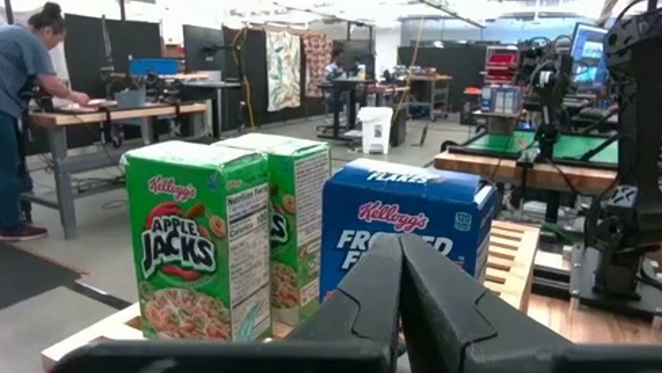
Give me the range from the camera to the point at (139, 73).
Answer:
About 4.28 metres.
Can you tell how far the point at (478, 239) is from the camera?
Answer:
About 0.18 metres.
How much more distant from the viewpoint is the point at (593, 189) than the point at (312, 179)?
Answer:
About 1.17 metres.
